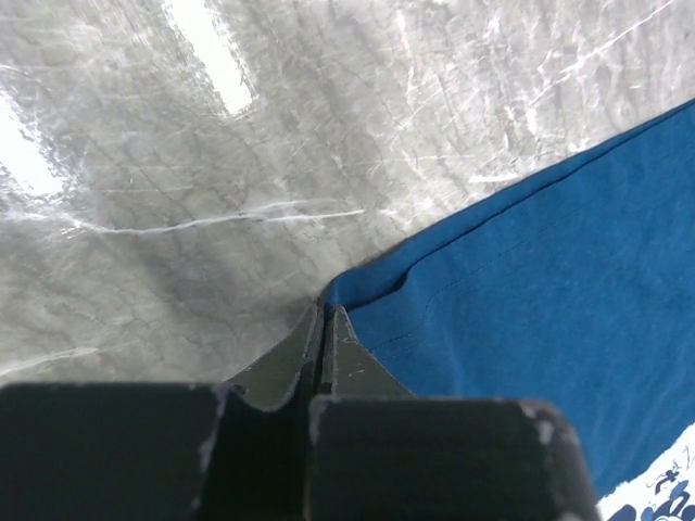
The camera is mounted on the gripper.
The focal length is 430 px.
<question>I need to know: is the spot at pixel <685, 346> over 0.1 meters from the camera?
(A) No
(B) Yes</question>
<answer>(B) Yes</answer>
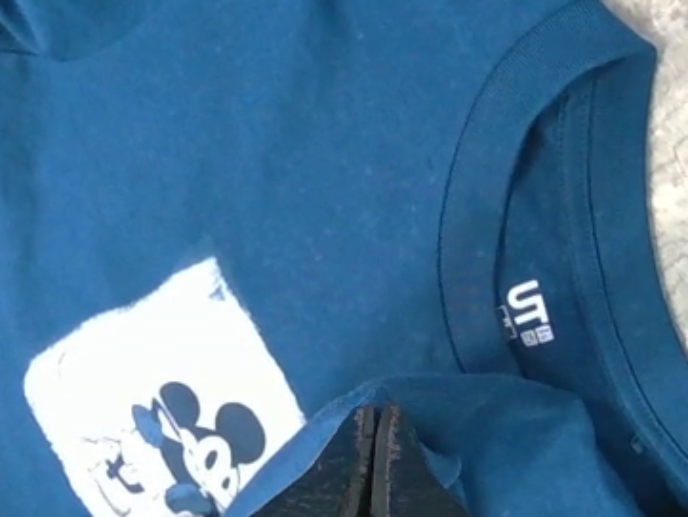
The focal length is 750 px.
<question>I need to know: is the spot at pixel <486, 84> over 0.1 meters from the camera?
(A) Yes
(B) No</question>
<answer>(A) Yes</answer>
